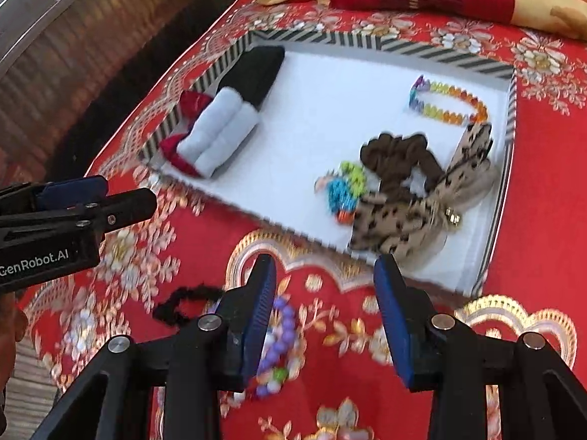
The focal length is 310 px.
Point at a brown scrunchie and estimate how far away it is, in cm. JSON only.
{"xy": [388, 155], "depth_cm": 24.2}
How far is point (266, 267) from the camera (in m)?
0.111
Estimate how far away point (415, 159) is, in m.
0.231
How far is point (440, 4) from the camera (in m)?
0.348
